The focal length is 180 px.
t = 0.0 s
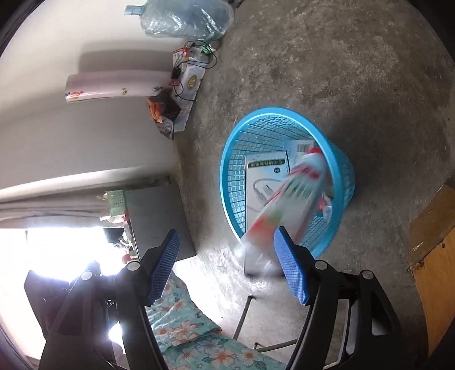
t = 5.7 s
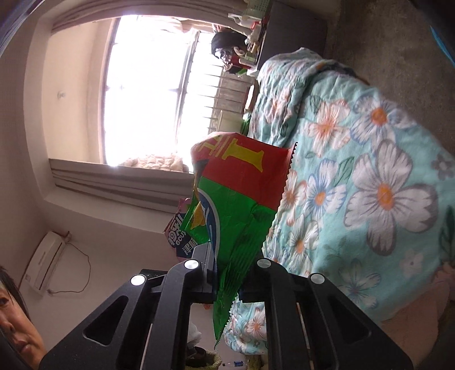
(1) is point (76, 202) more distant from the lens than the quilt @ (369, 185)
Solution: Yes.
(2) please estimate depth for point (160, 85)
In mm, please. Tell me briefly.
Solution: The distance from the camera to point (160, 85) is 2091 mm.
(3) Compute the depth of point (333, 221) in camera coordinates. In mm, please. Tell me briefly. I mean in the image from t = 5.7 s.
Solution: The z-distance from the camera to point (333, 221) is 117 mm.
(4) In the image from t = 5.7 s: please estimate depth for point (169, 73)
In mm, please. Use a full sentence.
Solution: The estimated depth of point (169, 73) from the camera is 2011 mm.
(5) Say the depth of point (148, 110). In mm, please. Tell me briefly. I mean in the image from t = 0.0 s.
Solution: The scene depth at point (148, 110) is 1190 mm.
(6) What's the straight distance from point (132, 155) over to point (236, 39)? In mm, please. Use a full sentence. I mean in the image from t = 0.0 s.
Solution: The real-world distance between point (132, 155) and point (236, 39) is approximately 961 mm.
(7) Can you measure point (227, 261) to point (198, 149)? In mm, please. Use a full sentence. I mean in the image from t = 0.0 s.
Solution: In the real scene, point (227, 261) and point (198, 149) are separated by 609 mm, point to point.
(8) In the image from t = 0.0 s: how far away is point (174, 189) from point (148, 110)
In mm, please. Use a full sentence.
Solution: The actual distance between point (148, 110) and point (174, 189) is close to 665 mm.
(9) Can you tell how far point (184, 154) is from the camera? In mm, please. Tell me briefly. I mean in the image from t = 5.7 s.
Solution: The image puts point (184, 154) at a depth of 2635 mm.
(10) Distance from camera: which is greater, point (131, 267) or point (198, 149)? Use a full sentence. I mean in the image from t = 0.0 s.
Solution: Of point (131, 267) and point (198, 149), the one farther from the camera is point (198, 149).
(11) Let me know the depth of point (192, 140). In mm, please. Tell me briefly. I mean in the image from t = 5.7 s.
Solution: The camera is separated from point (192, 140) by 2511 mm.
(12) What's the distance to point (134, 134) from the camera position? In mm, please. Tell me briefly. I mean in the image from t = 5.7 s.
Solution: Point (134, 134) sits 2449 mm from the camera.
